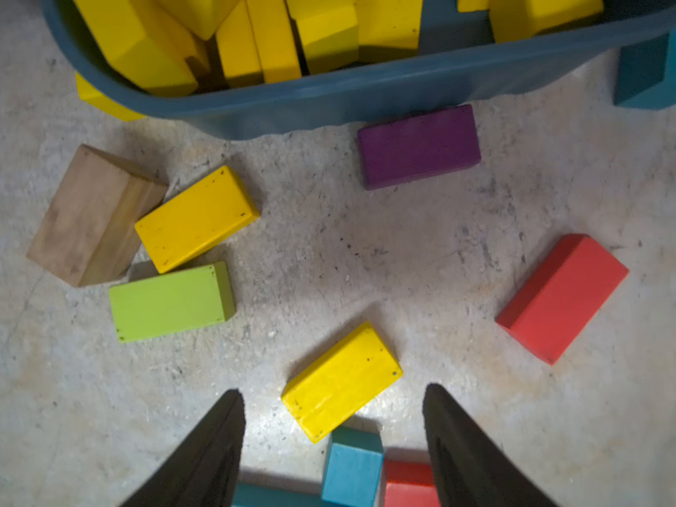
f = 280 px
Operator: I need the dark teal bin seen at (391, 99) at the yellow bar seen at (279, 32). Do I move it left or right in the picture?
Robot: left
Operator: As seen in the frame, on which horizontal side of the fingertips is the stray yellow block seen at (358, 368)?
Robot: right
Operator: In camera-relative terms, what left/right, up/down and forward/back movement carries the teal block seen at (355, 451) to the position of the dark teal bin seen at (391, 99)? Measure in millimetres.
Robot: 14 mm to the right / 160 mm up / 23 mm back
Operator: For moving the teal block seen at (355, 451) to the yellow bar, state the direction in the image: up or down.
Robot: up
Operator: The stray yellow block seen at (358, 368) won't move. To reach it, does the dark teal bin seen at (391, 99) go up or down in the image?
Robot: down
Operator: If the camera-carrying gripper advances 30 mm, do the fingertips stop short of the point even with the stray yellow block seen at (358, 368)?
Robot: yes
